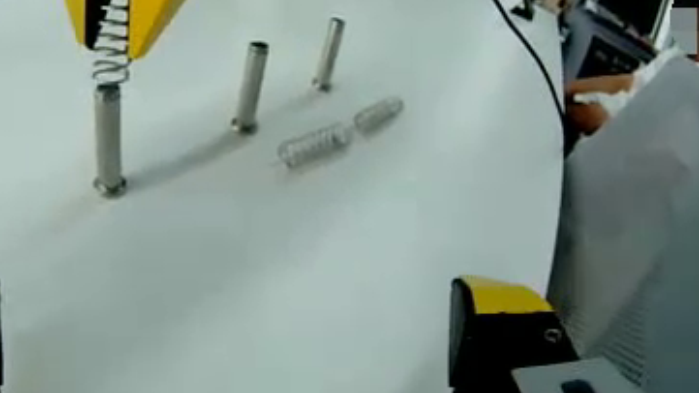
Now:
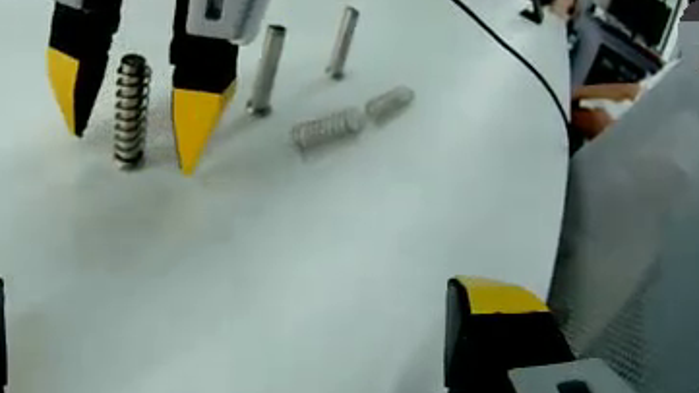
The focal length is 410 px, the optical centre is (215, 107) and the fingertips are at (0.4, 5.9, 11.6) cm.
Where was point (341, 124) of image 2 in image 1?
[329, 139]
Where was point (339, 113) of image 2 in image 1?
[327, 127]
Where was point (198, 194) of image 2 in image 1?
[188, 214]
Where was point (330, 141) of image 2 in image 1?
[319, 156]
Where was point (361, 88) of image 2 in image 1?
[349, 99]
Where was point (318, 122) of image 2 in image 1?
[305, 138]
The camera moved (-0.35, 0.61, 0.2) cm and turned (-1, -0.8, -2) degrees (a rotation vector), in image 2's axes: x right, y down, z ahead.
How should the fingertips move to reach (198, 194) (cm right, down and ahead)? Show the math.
Match in image 1: (188, 214)
Lens distortion: too large to triangulate
Estimated depth ≈ 19.6 cm
Right of the camera = (x - centre x) × depth / focal length = (198 - 215) × 19.6 / 410 = -0.8 cm
Down from the camera = (y - centre y) × depth / focal length = (194 - 107) × 19.6 / 410 = 4.2 cm
Offset = (right, down, depth) - fingertips = (-0.8, 4.2, 19.6) - (0.4, 5.9, 11.6) = (-1.2, -1.7, 8.0) cm
Would the fingertips close on that exact spot? no
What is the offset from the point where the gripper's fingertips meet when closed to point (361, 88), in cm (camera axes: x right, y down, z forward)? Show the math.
Match in image 1: (349, 99)
Lens distortion: small
Corrected for the turn = (349, 99) rotated by (1, 0.8, 2) degrees = (356, 97)
Shift in y = 97 - 88 = 9 px, too small to triangulate
Estimated depth ≈ 32.1 cm
Right of the camera ≈ 11.9 cm
Down from the camera ≈ -1.6 cm
Offset = (right, down, depth) - fingertips = (11.9, -1.6, 32.1) - (0.4, 5.9, 11.6) = (11.5, -7.5, 20.5) cm
Would the fingertips close on that exact spot? no
